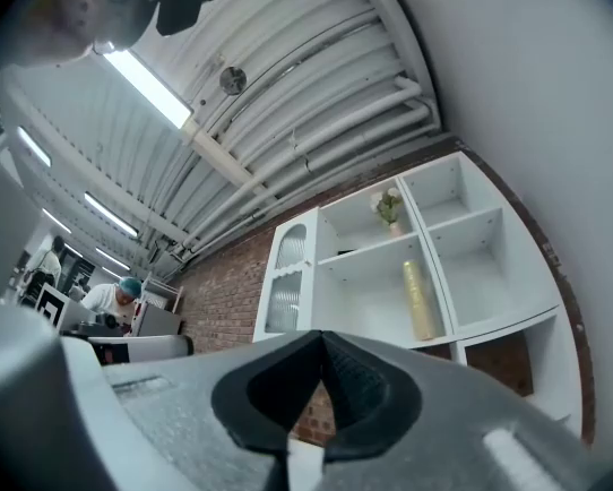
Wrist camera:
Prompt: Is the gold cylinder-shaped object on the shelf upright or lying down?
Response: Upright, leaning slightly

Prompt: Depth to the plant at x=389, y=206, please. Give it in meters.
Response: 0.70 m

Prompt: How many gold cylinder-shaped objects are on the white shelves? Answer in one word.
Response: One

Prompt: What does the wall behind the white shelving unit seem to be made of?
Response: It seems to be made of reddish-brown brick.

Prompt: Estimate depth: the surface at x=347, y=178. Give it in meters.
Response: 1.57 m

